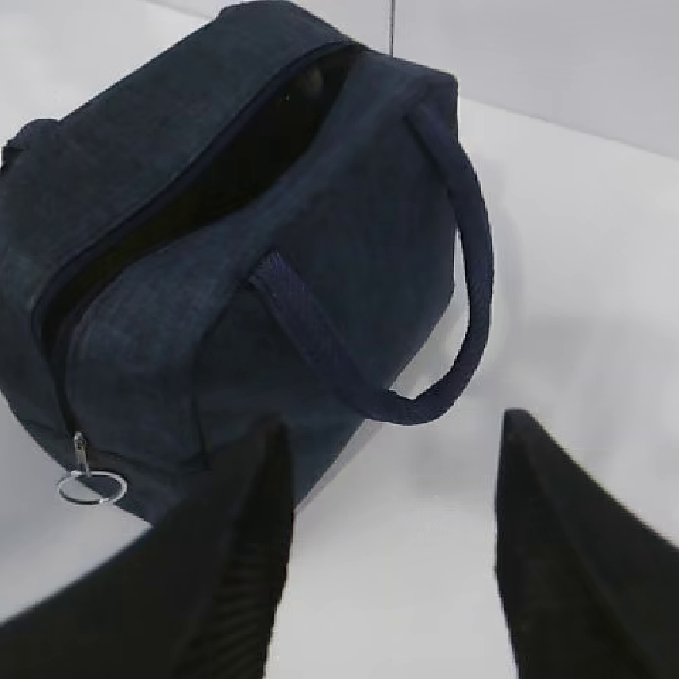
(1) How far is the lunch bag at (225, 241) from where the picture was taken? Tell me briefly.
Solution: 251 mm, roughly.
(2) Side offset from my fingertips to the lunch bag at (225, 241)? Tell me briefly.
Solution: Looks like 56 mm left.
